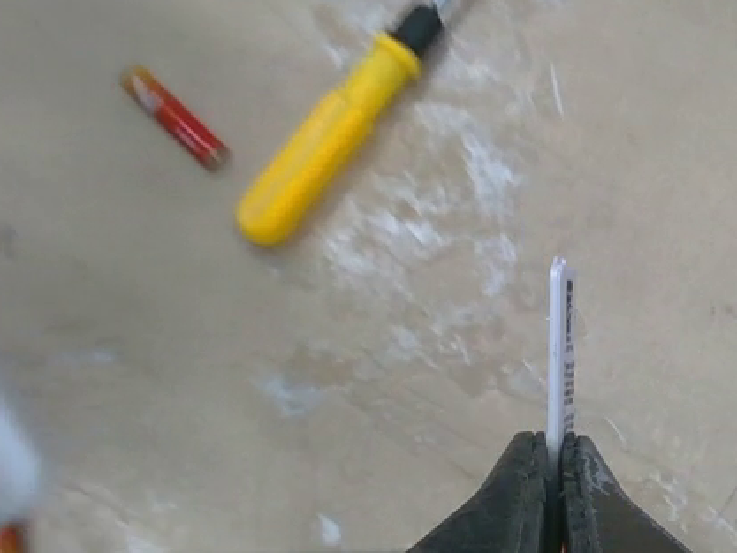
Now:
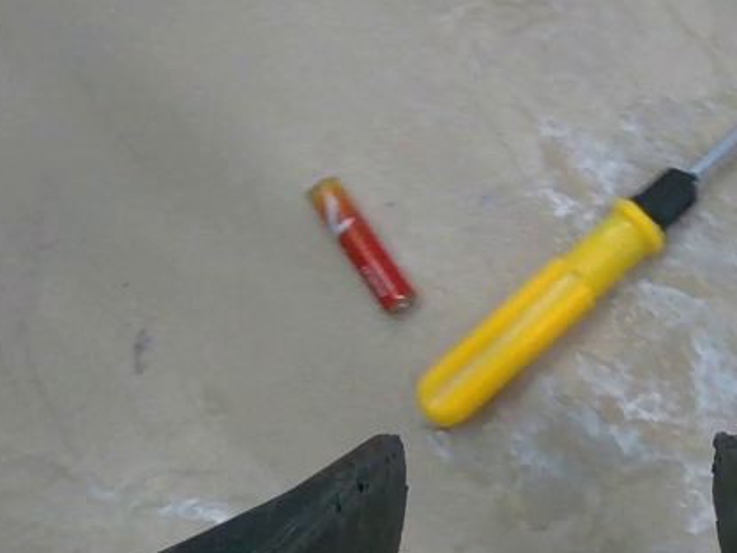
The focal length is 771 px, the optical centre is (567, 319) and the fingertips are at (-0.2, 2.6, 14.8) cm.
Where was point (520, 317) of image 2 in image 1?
[306, 141]
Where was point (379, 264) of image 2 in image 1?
[190, 127]
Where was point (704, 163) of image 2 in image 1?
out of view
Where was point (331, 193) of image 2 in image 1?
[138, 76]
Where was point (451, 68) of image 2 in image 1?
out of view
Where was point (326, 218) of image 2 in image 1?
[137, 97]
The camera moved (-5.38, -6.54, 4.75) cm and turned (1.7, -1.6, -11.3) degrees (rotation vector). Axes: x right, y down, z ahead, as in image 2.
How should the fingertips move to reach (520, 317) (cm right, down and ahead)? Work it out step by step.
In image 1: (306, 141)
Lens distortion: small
Corrected for the turn = (306, 141) rotated by (-1.7, 1.6, 11.3) degrees = (368, 121)
Disparity in y = 121 − 317 = -196 px
Pixels from centre = 121 − 319 = -198 px
Depth = (focal length × move down − pixels from centre × move ahead) / disparity = (771 × (-6.54) − (-198) × 4.75) / (-196) = (-5042.34 − (-940.5)) / (-196) = -4101.84 / (-196) = 20.9 cm
Right of the camera = (x − centre x) × depth / focal length = (520 − 567) × 20.9 / 771 = -1.3 cm
Down from the camera = (y − centre y) × depth / focal length = (317 − 319) × 20.9 / 771 = -0.1 cm
Offset = (right, down, depth) − fingertips = (-1.3, -0.1, 20.9) − (-0.2, 2.6, 14.8) = (-1.1, -2.7, 6.1) cm
If I closed now, would that point be between the fingertips? no
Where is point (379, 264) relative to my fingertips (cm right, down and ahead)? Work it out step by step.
In image 1: (190, 127)
Lens distortion: small
Corrected for the turn = (190, 127) rotated by (-1.7, 1.6, 11.3) degrees = (261, 87)
Disparity in y = 87 − 264 = -177 px
Pixels from centre = 87 − 319 = -232 px
Depth = (focal length × move down − pixels from centre × move ahead) / disparity = (771 × (-6.54) − (-232) × 4.75) / (-177) = (-5042.34 − (-1102)) / (-177) = -3940.34 / (-177) = 22.3 cm
Right of the camera = (x − centre x) × depth / focal length = (379 − 567) × 22.3 / 771 = -5.4 cm
Down from the camera = (y − centre y) × depth / focal length = (264 − 319) × 22.3 / 771 = -1.6 cm
Offset = (right, down, depth) − fingertips = (-5.4, -1.6, 22.3) − (-0.2, 2.6, 14.8) = (-5.2, -4.2, 7.5) cm
If I closed now, would that point be between the fingertips? no
